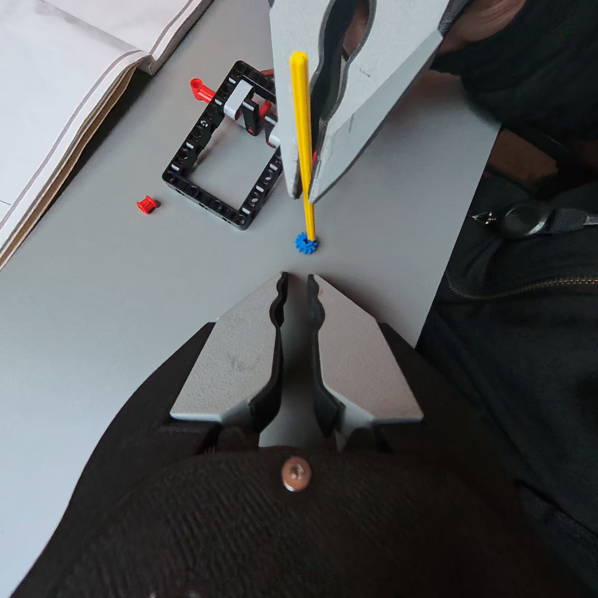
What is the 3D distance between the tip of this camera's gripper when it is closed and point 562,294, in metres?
0.17

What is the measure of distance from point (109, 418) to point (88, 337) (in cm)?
4.2

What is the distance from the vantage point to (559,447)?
0.461ft

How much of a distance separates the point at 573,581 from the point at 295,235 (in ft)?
0.87

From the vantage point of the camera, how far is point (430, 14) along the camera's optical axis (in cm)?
7.8

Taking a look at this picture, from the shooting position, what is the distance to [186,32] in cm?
18.4

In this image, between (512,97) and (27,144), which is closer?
(27,144)

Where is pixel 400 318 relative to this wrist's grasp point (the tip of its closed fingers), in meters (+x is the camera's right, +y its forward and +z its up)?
(0.067, 0.012, -0.028)

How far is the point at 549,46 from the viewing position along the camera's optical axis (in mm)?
162

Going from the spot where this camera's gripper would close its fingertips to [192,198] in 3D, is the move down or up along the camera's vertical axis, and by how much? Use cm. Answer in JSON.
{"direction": "up", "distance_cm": 4.4}

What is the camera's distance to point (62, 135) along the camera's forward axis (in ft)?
0.45

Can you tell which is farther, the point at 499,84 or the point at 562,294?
the point at 499,84

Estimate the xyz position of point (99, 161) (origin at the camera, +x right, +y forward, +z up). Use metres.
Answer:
(-0.119, 0.149, 0.082)

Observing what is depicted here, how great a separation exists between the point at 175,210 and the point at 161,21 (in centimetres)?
14.3

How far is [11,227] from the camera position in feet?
0.42

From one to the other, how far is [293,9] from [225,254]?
0.11m

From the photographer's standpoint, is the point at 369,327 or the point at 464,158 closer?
the point at 369,327

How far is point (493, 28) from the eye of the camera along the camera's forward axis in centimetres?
13.5

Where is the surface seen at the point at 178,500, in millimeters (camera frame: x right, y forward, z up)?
(-22, 46, -37)

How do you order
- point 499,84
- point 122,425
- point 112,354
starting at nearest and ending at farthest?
point 122,425, point 112,354, point 499,84

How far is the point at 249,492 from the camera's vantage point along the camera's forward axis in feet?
0.15

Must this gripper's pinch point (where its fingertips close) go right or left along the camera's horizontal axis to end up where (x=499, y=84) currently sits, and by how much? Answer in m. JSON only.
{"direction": "right", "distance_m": 0.150}

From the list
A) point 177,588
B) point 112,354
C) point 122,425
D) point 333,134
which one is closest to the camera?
point 177,588

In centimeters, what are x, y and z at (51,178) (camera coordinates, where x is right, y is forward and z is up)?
(-13.3, 13.5, 6.5)

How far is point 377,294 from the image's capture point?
165mm

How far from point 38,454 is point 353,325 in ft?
0.50

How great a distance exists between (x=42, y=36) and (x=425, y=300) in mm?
287
